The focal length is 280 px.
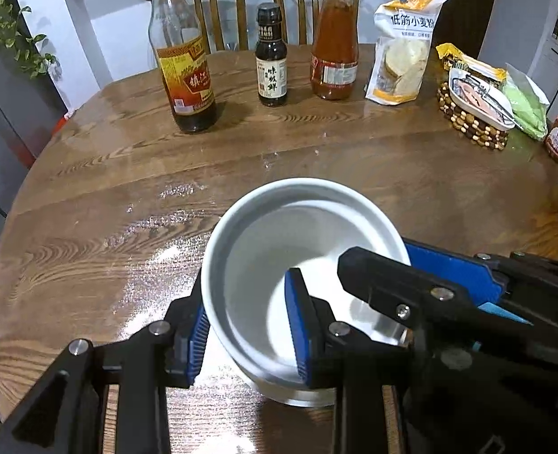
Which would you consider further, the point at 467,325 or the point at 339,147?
the point at 339,147

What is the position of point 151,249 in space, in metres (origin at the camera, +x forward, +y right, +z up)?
(0.258, -0.128, -0.024)

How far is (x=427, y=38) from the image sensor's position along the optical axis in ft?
0.962

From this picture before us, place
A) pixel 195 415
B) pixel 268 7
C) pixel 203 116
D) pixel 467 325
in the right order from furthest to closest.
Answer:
pixel 203 116 → pixel 268 7 → pixel 195 415 → pixel 467 325

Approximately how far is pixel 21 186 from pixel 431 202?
60.9cm

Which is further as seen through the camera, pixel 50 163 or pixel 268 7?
pixel 50 163

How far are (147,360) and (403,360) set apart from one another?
73 millimetres

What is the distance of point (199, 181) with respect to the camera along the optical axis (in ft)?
0.989

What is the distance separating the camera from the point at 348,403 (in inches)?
2.11

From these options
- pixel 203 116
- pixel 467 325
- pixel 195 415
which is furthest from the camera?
pixel 203 116

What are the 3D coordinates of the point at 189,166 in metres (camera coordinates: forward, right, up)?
(0.314, -0.107, 0.073)

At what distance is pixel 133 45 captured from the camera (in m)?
0.934

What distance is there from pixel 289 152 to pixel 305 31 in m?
0.972

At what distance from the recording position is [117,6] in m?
0.747

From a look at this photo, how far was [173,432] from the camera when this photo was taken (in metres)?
0.170

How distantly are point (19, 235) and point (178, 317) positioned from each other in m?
0.370

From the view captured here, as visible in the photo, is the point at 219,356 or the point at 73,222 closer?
the point at 219,356

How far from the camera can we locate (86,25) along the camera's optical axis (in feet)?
2.388

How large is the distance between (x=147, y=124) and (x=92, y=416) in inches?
15.88

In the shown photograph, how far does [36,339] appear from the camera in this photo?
7.59 inches

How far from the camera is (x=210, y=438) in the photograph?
16.9cm

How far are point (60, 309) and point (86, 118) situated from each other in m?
0.357

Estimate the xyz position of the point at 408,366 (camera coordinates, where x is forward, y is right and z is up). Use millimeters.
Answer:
(67, 39, -41)
